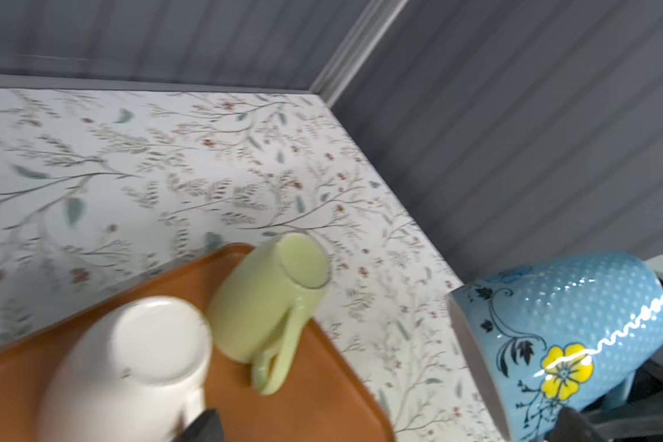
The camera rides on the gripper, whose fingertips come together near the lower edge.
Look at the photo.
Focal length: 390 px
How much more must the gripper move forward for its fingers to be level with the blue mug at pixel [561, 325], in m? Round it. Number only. 0.08
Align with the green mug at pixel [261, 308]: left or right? left
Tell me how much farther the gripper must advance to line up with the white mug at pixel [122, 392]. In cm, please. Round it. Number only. 8
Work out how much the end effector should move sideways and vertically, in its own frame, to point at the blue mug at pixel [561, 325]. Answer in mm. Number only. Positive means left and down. [-84, 43]
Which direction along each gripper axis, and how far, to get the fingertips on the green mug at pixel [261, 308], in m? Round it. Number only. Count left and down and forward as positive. [0.10, 0.12, 0.19]
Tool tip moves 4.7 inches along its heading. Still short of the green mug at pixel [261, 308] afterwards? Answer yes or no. yes
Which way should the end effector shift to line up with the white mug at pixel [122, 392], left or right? left
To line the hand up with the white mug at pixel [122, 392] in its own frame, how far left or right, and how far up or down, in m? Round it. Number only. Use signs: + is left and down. [0.14, 0.08]
